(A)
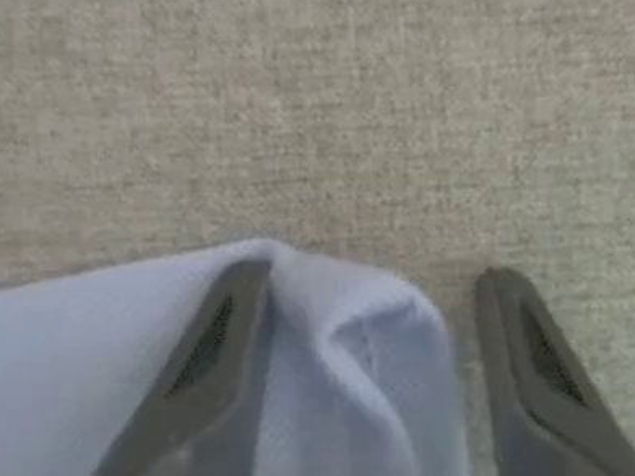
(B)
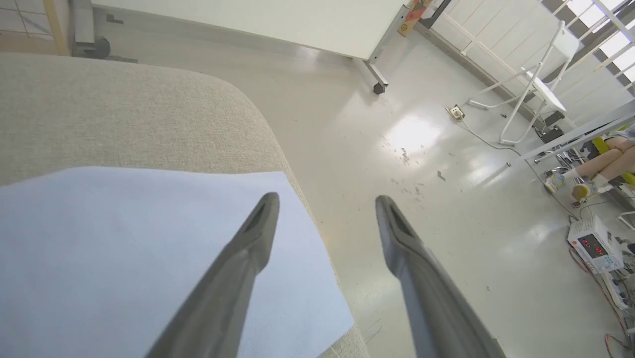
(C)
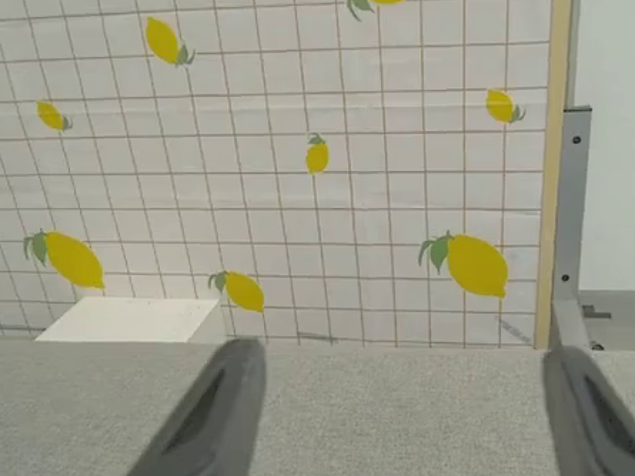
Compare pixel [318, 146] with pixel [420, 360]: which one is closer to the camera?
In the depth comparison of pixel [318, 146] and pixel [420, 360], the closer one is pixel [420, 360].
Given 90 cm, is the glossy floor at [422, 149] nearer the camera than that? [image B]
no
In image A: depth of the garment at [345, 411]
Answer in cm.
The garment at [345, 411] has a depth from the camera of 9.7 cm.
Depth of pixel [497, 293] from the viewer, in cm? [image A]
The distance from the camera to pixel [497, 293] is 9.3 cm.
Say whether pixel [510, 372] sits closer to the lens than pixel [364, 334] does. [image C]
yes
